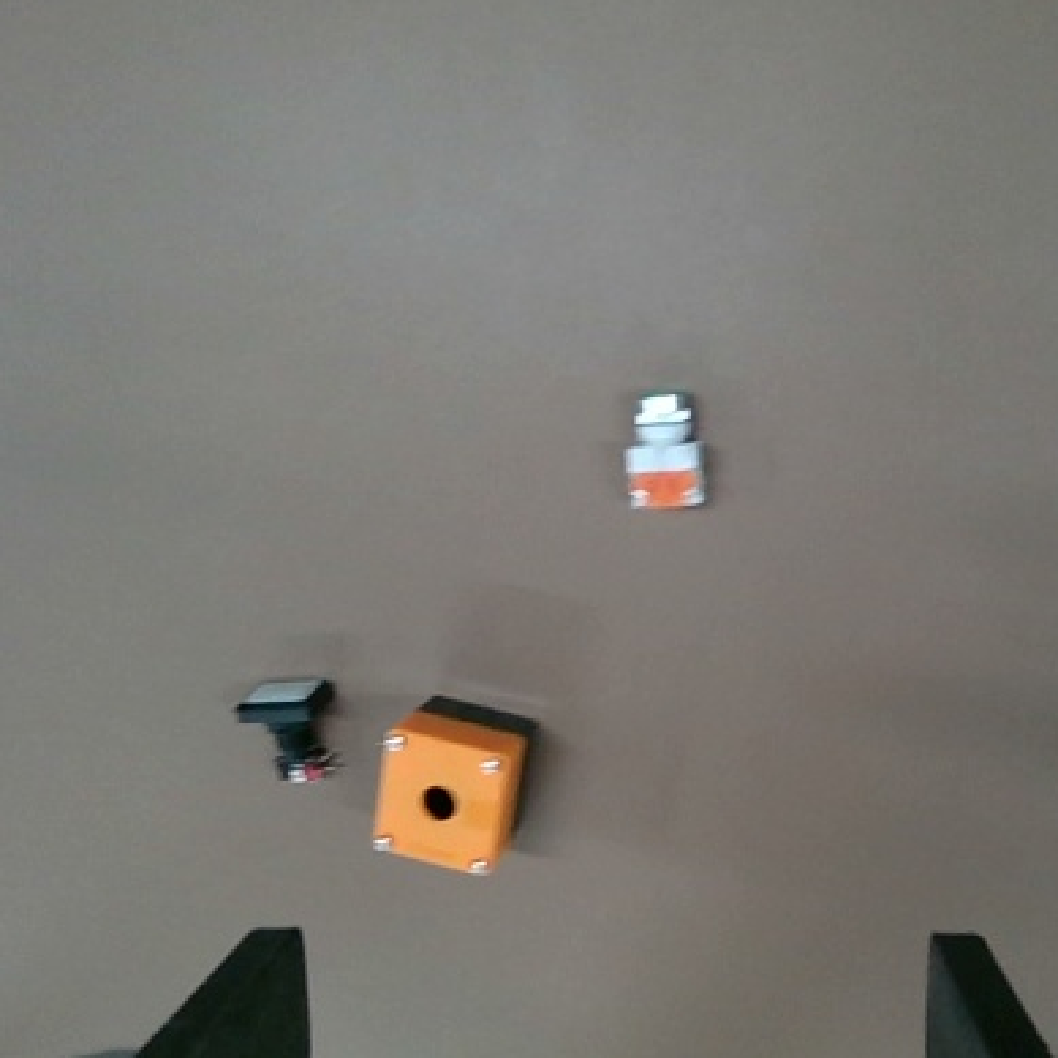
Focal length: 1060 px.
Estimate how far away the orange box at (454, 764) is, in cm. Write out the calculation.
Actual span ≈ 9.7 cm
Edges: (430, 860), (470, 702)
Apparent span = √((470 − 430)² + (860 − 702)²) = 163 px
Depth = focal length × actual span ÷ apparent span = 1060 × 9.7 ÷ 163 = 63.1 cm
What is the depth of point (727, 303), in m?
0.581
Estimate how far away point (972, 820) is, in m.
0.625
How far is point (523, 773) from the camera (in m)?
0.661
